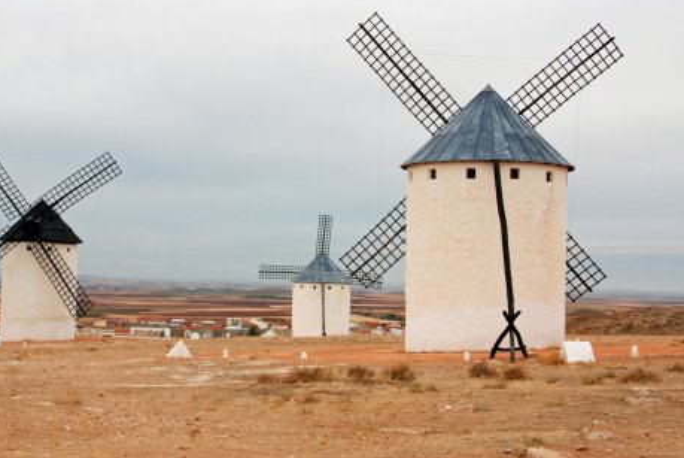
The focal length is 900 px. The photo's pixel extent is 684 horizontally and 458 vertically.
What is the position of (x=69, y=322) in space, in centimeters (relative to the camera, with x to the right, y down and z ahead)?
(-1299, 448, 4253)

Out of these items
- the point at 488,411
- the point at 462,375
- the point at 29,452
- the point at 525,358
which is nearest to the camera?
the point at 29,452

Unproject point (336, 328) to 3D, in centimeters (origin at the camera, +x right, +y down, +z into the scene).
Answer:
(-34, 556, 5051)

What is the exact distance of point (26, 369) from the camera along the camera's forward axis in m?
24.9

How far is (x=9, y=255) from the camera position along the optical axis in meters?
40.6

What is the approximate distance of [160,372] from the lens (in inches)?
927

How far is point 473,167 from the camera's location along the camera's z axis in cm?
2596

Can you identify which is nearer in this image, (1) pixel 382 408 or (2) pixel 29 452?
(2) pixel 29 452

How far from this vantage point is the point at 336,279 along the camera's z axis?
5074 cm

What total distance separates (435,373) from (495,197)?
7176 mm

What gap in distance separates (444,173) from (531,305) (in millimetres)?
4467

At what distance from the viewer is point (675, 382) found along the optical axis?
57.9 ft

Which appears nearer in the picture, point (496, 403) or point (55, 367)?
point (496, 403)

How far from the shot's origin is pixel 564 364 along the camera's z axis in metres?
21.7

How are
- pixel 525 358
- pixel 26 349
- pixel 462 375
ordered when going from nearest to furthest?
pixel 462 375 < pixel 525 358 < pixel 26 349

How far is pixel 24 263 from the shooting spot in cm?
4062

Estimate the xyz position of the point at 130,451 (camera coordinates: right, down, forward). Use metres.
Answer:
(-2.92, 3.06, 12.40)

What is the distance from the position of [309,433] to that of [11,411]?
5.71 meters

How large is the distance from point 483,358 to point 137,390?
9.51 metres

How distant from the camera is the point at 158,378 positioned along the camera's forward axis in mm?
21938

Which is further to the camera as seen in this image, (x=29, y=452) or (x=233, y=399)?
(x=233, y=399)

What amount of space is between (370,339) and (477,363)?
776 inches

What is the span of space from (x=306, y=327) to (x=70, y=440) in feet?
123
